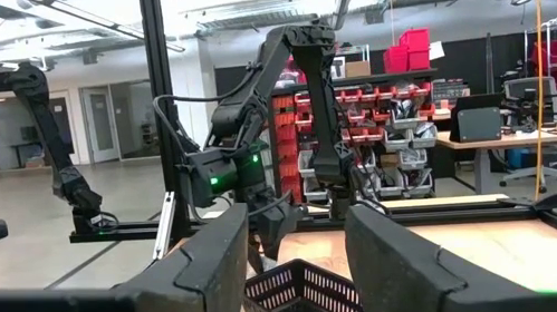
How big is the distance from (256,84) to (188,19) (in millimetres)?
4520

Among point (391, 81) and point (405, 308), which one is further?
point (391, 81)

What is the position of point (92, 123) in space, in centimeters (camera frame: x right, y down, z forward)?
(-250.4, -44.2, 471.8)

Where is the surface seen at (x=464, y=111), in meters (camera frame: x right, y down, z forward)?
(1.040, -0.247, 2.075)

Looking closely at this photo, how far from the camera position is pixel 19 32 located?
13.822ft

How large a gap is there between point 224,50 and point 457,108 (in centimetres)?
350.0

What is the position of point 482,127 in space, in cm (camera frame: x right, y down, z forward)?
(113.8, -15.9, 207.5)

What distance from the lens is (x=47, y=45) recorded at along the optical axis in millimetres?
4592

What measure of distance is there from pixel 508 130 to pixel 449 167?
1315 mm

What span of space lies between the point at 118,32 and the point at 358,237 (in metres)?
5.172

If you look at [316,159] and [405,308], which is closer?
[405,308]

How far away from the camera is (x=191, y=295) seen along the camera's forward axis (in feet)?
0.184

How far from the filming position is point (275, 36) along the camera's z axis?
1.983 feet

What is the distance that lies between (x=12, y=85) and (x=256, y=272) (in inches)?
22.73

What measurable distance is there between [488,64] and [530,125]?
2023 millimetres

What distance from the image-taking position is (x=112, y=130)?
187.52 inches

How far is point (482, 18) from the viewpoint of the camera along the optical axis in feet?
14.594

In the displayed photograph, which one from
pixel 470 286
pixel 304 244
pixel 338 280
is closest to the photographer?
pixel 470 286

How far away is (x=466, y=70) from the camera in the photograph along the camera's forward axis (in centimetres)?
422.0

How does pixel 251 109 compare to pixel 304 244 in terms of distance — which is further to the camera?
pixel 304 244

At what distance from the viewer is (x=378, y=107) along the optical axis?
2281 millimetres

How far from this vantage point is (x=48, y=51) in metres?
4.609

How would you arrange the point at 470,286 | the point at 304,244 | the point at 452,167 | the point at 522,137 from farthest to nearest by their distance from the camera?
the point at 452,167, the point at 522,137, the point at 304,244, the point at 470,286
